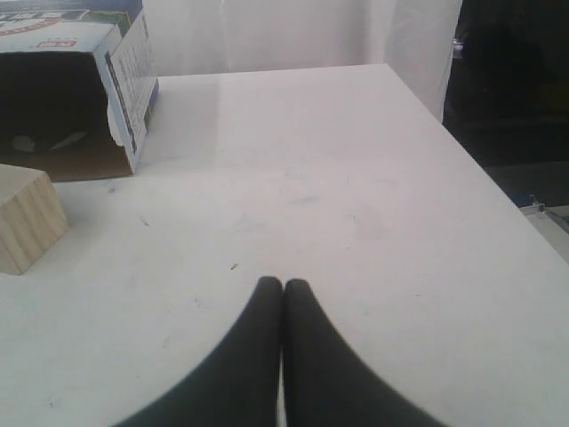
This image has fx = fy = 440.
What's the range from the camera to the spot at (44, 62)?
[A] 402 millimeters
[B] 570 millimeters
[A]
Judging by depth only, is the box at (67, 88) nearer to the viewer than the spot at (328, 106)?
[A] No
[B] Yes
[B]
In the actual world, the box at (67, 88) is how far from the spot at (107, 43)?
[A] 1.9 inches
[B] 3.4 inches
[B]
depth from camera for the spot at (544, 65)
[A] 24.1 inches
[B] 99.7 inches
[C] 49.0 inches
[C]
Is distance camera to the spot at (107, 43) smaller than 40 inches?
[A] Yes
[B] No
[A]
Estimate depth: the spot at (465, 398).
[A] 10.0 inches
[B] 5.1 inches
[A]
